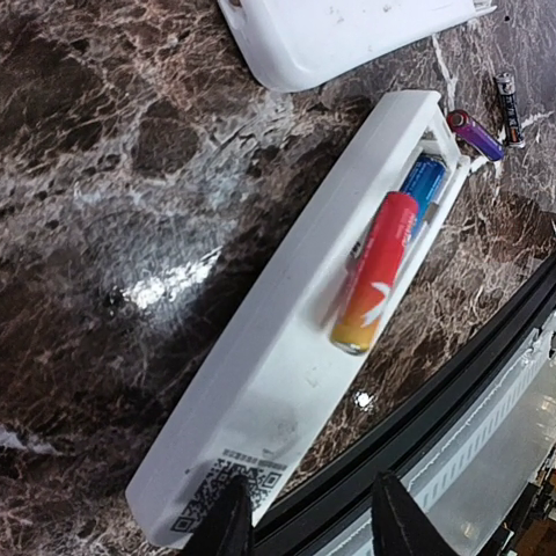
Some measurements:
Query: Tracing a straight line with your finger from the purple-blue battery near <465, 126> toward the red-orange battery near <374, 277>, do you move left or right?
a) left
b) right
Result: a) left
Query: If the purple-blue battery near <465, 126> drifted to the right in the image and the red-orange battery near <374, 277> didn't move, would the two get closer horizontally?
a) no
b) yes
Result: a) no
